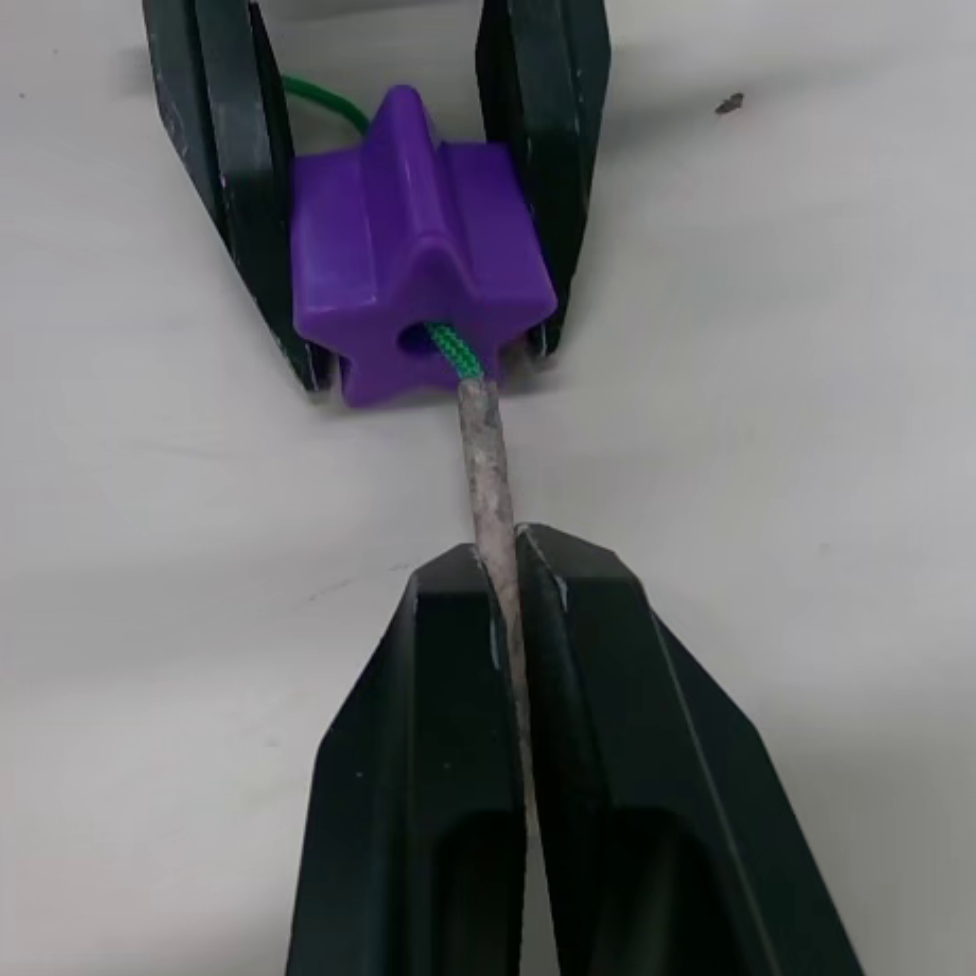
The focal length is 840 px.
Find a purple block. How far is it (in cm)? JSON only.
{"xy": [410, 228], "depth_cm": 10.6}
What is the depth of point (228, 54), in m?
0.114
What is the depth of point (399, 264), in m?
0.107
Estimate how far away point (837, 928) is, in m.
0.056
